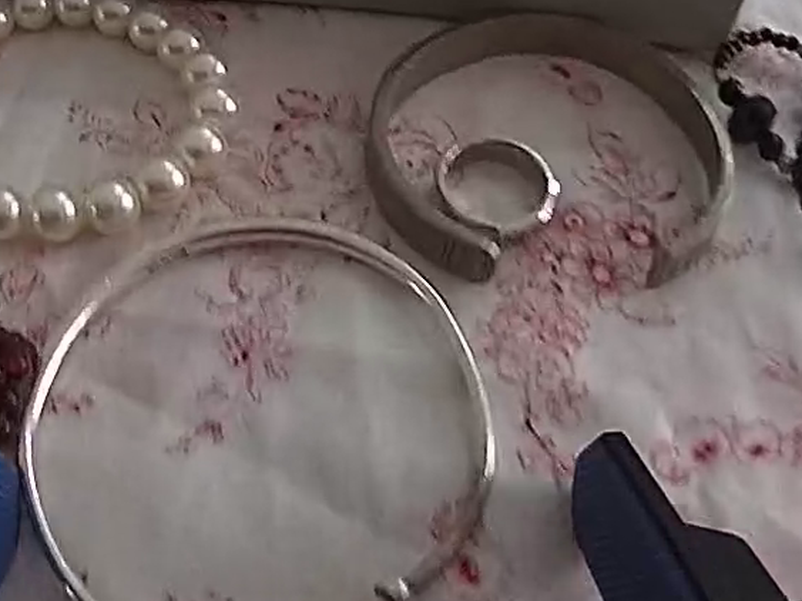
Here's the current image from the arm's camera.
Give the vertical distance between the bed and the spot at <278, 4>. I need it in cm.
0.0 centimetres
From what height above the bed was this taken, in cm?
11.8 centimetres
